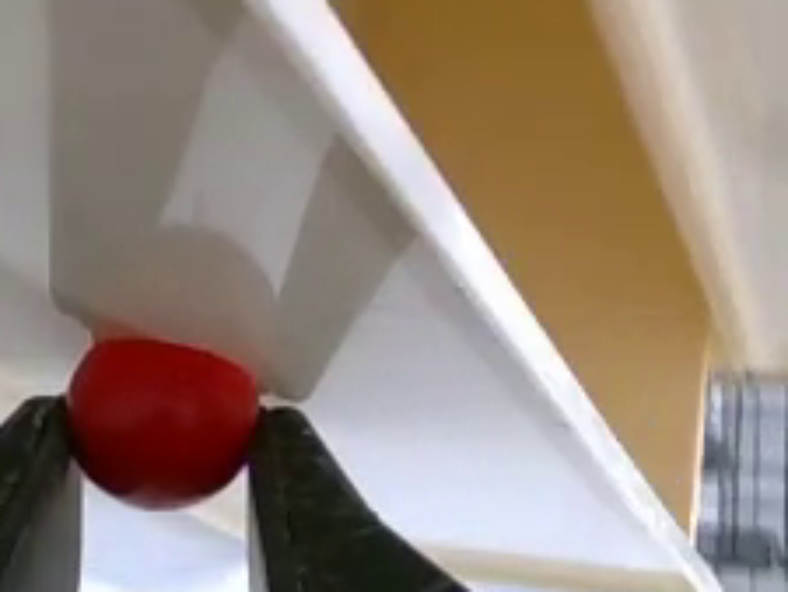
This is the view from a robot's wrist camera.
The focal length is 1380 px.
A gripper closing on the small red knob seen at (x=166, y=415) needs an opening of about 18 mm.
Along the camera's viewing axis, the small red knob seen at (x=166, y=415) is 132 mm out.
